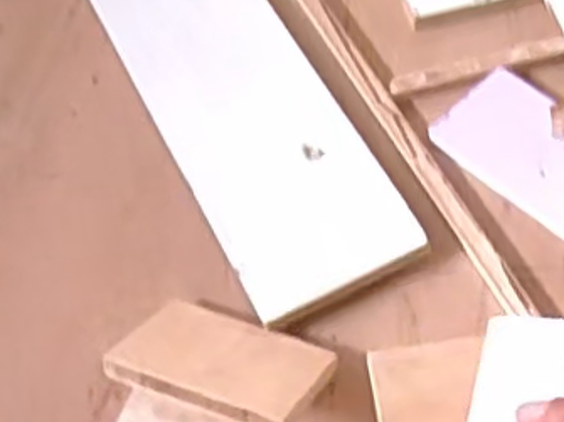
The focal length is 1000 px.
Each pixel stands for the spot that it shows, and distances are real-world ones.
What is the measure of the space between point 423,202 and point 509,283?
4.02 inches

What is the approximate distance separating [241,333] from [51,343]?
0.15 metres

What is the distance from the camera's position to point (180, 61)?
955mm

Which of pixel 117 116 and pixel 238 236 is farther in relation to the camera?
pixel 117 116

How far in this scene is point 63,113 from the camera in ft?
3.08

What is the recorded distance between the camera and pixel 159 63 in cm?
95.4

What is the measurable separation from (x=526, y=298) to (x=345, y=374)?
0.521ft

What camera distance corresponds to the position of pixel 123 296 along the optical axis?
0.84m

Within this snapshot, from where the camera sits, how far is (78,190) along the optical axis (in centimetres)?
89.3

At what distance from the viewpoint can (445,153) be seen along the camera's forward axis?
868mm

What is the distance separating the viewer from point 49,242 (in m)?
0.87

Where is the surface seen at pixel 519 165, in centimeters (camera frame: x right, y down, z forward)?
(20.4, -3.9, 84.3)

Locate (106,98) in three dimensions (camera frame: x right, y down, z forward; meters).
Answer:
(-0.153, -0.102, 0.942)

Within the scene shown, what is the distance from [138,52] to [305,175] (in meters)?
0.21

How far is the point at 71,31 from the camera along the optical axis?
3.236ft

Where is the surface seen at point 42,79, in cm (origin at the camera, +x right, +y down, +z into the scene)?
(-21.1, -12.0, 96.2)

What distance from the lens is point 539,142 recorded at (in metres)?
0.85

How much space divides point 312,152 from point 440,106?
0.405 feet

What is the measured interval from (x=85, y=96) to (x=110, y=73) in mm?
32
